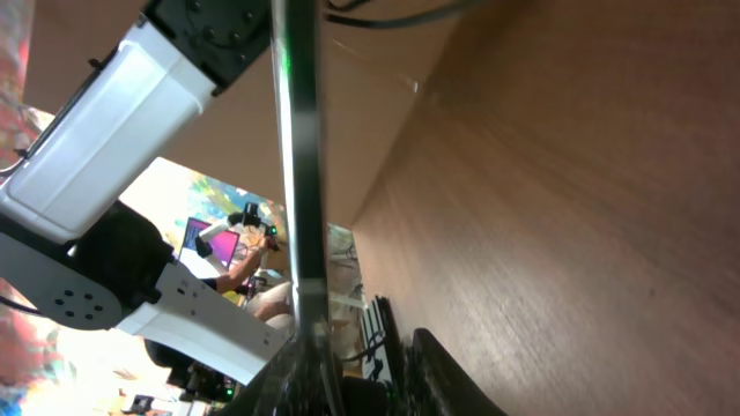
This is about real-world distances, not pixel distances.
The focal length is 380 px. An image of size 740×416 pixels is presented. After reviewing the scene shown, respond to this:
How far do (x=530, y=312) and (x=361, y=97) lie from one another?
2.085 ft

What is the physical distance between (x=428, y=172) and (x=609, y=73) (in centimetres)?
34.8

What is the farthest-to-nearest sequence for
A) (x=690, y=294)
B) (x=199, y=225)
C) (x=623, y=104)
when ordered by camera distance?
(x=199, y=225), (x=623, y=104), (x=690, y=294)

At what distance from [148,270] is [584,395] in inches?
15.14

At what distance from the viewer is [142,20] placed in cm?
22.1

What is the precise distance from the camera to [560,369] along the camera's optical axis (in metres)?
0.321

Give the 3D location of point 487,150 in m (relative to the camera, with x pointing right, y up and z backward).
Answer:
(0.174, 0.081, -0.542)

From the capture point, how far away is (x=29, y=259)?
28.3 cm

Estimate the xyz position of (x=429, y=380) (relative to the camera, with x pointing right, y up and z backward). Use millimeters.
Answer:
(12, -33, -71)

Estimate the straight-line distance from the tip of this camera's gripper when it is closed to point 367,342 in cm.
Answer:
55.8

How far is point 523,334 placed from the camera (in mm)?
369

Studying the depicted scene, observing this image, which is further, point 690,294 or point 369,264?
point 369,264

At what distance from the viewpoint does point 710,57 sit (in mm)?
297

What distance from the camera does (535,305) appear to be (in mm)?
368

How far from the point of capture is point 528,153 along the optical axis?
455 millimetres

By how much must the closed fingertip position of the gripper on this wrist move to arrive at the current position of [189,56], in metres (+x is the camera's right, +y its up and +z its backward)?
(-0.109, 0.128, -0.134)

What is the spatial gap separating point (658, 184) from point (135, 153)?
400mm

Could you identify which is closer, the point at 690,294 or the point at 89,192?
the point at 690,294

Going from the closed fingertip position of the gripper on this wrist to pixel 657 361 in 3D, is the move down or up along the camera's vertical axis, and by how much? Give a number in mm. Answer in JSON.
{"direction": "down", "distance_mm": 72}

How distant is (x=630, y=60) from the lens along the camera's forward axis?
366mm

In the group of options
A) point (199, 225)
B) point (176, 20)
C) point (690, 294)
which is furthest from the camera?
point (199, 225)

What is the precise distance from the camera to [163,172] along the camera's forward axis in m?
2.503

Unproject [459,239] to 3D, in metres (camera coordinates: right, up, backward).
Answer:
(0.130, -0.046, -0.525)

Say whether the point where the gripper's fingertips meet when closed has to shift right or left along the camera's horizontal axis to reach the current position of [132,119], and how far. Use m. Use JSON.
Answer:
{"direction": "left", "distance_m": 0.158}

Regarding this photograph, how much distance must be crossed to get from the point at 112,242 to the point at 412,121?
674 mm

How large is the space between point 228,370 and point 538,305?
32.8cm

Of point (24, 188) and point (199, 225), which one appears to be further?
point (199, 225)
